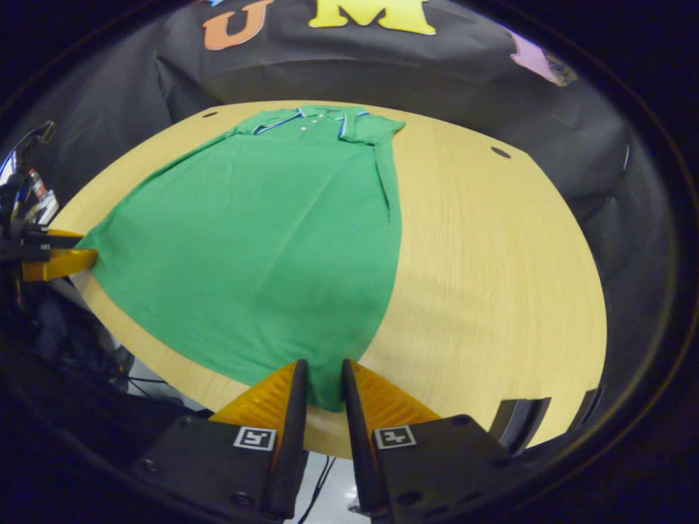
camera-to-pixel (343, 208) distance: 0.233 meters
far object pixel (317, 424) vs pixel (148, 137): pixel (148, 137)
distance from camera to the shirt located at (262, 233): 0.203 meters
